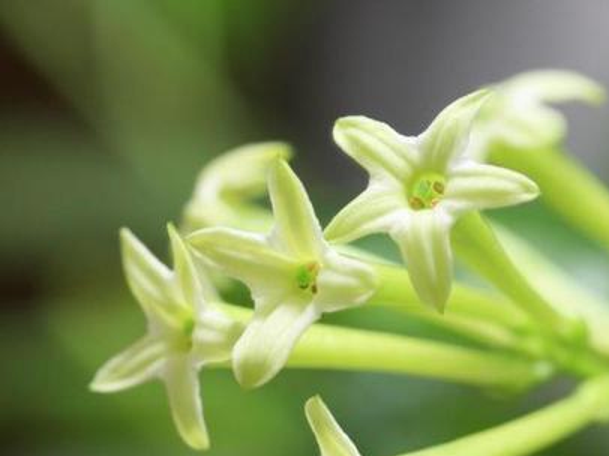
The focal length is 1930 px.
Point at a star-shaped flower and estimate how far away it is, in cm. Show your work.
Location: (284, 278)
Edges: (275, 374), (287, 164)
Apparent size = sqrt((287 - 275)^2 + (374 - 164)^2) = 210 px
Actual size ≈ 1.1 cm
Depth = focal length * actual size / apparent size = 1930 * 1.1 / 210 = 10.1 cm
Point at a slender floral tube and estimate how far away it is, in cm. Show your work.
Location: (407, 356)
Edges: (224, 311), (548, 377)
Apparent size = sqrt((548 - 224)^2 + (377 - 311)^2) = 331 px
Actual size ≈ 2.0 cm
Depth = focal length * actual size / apparent size = 1930 * 2.0 / 331 = 11.7 cm
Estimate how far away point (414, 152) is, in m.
0.102
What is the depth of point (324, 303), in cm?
10.0
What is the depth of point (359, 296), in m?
0.099
